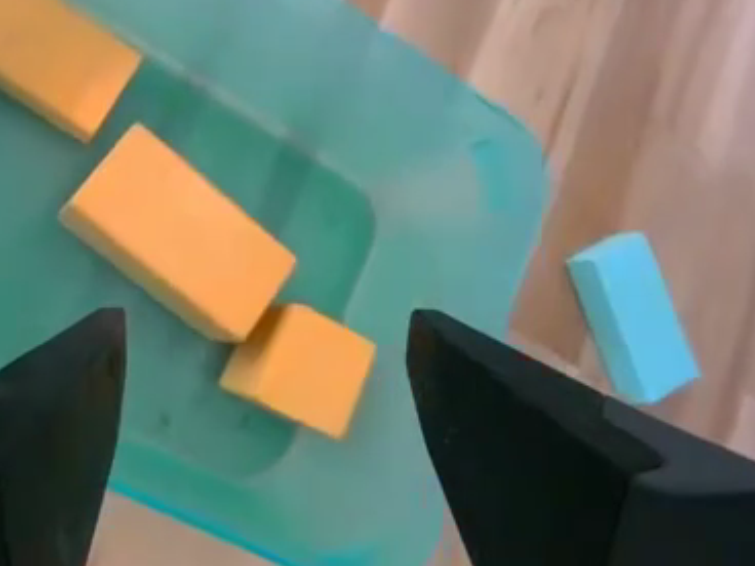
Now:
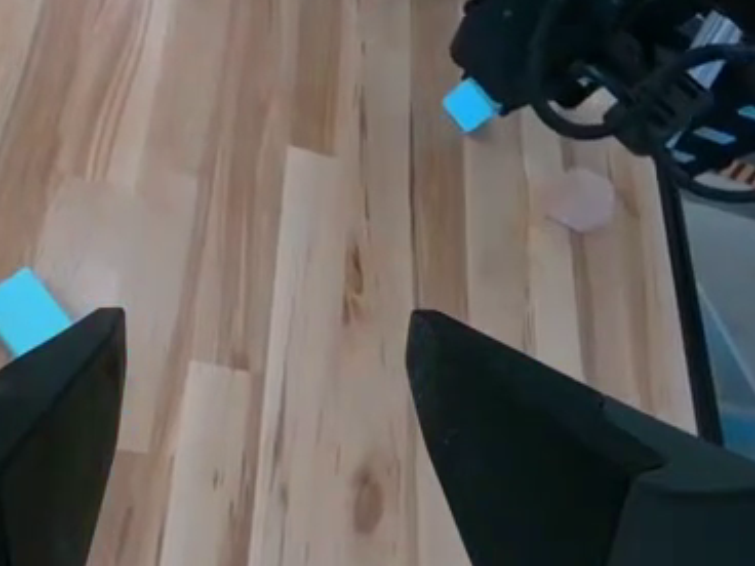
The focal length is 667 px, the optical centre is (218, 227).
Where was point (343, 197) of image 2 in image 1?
out of view
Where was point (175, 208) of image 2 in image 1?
[751, 204]
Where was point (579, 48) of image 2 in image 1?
out of view
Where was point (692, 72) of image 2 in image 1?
out of view
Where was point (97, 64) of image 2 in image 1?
[699, 0]
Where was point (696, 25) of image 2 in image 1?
out of view
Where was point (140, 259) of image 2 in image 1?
[714, 255]
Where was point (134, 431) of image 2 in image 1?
hidden
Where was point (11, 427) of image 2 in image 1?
on the gripper
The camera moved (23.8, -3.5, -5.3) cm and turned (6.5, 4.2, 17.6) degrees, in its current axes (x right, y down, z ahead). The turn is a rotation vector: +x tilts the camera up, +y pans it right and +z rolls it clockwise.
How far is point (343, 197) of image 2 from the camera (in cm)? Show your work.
Same point in image 1: out of view, so can't triangulate
Depth ≈ 41.5 cm
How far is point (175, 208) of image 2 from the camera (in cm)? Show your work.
Same point in image 1: (751, 204)
Lens distortion: too large to triangulate
Depth ≈ 37.6 cm
